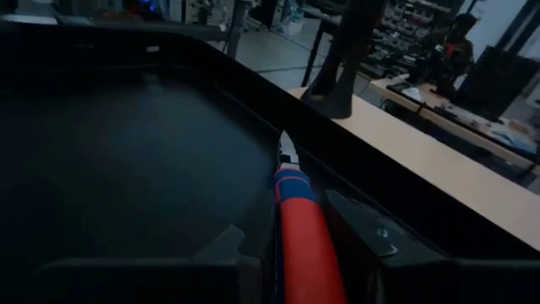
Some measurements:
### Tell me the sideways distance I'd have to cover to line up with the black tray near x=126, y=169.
4.2 in to the left

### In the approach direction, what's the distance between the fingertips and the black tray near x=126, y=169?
2.8 in

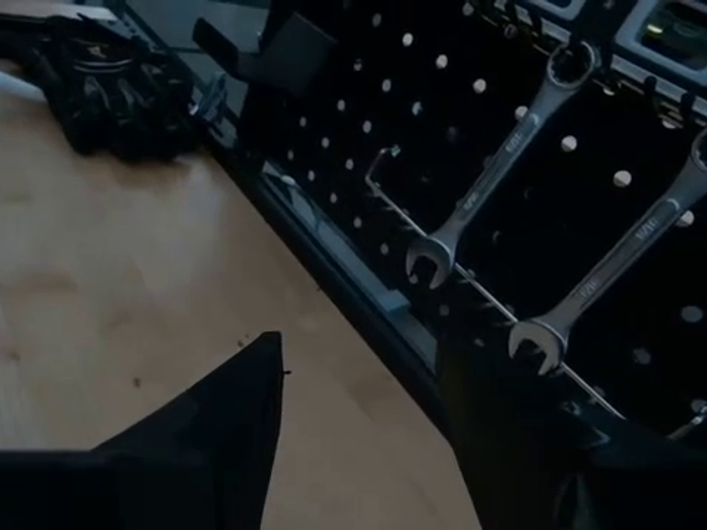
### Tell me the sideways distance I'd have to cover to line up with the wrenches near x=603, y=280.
5.0 in to the right

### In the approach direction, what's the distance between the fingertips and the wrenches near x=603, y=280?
4.4 in

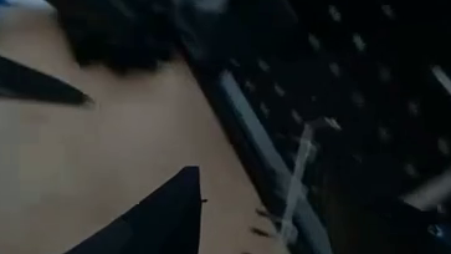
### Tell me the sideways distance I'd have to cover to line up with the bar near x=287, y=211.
2.1 in to the right

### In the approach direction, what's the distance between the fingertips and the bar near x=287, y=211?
9.6 in

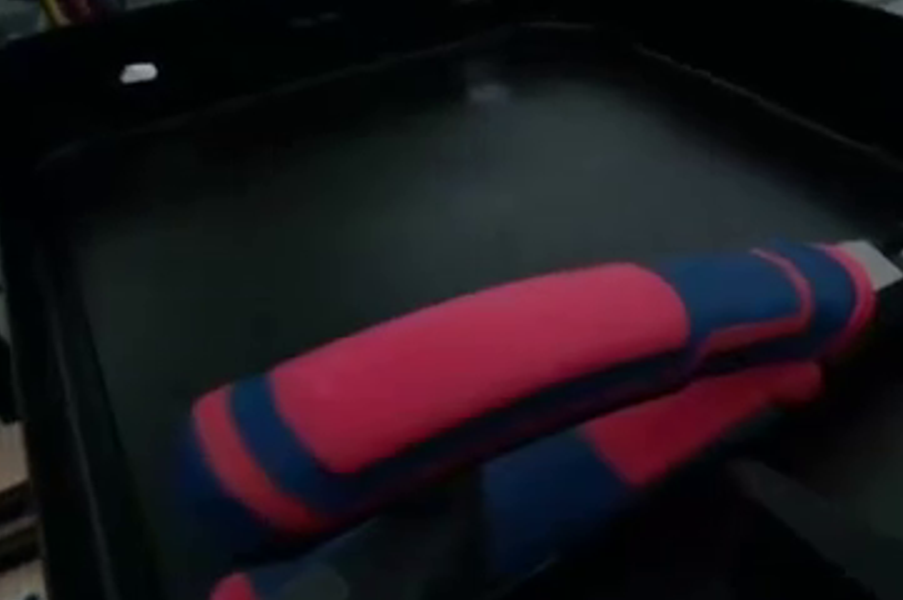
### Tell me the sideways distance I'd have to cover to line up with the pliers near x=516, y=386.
0.4 in to the left

